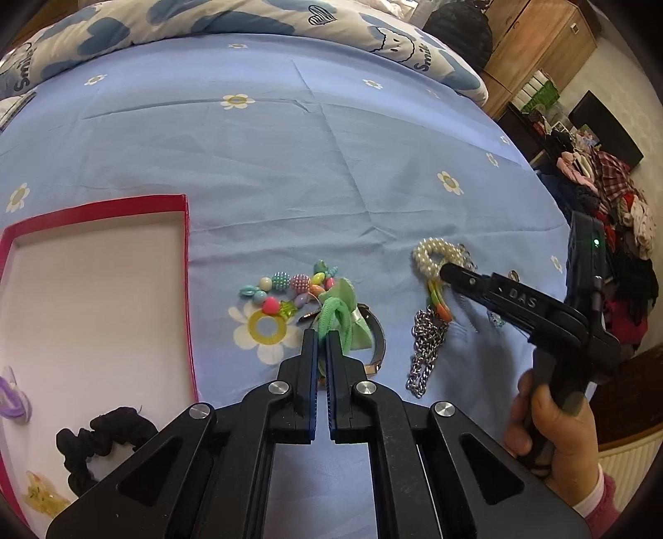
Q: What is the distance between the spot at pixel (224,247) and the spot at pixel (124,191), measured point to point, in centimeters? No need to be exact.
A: 12 cm
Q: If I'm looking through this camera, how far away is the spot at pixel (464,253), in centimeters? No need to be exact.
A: 26 cm
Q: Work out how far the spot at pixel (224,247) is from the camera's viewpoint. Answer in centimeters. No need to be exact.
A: 18 cm
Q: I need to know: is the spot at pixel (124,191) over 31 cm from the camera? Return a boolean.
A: false
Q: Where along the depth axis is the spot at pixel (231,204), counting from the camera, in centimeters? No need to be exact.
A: 20 cm
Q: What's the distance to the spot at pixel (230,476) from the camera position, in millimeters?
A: 42 mm
